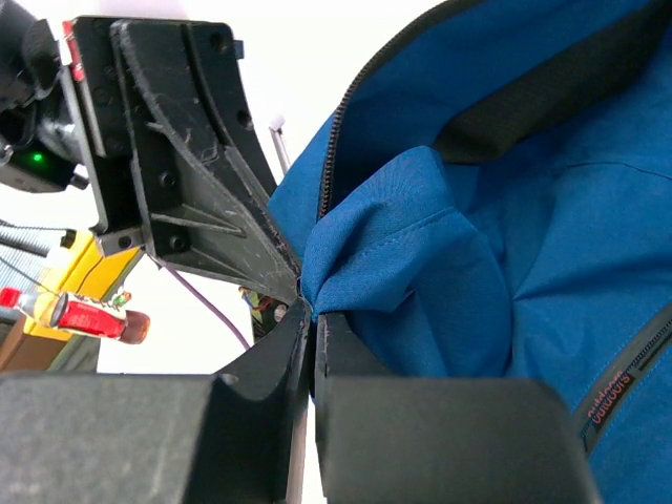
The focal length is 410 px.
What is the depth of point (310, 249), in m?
0.130
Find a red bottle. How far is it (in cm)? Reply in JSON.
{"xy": [68, 312], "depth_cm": 66.2}
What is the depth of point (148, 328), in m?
0.753
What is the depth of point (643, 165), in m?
0.224
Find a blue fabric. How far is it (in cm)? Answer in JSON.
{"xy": [397, 254], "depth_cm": 13.3}
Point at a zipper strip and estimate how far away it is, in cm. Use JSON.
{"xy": [649, 343], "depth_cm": 21.0}
